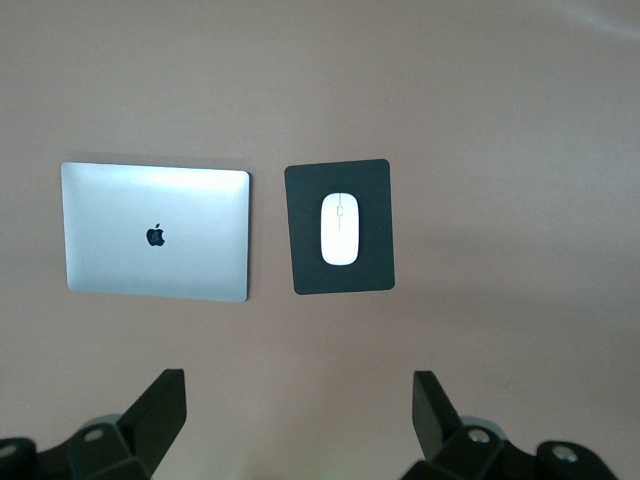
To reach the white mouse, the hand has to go right.
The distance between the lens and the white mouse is sixty centimetres.
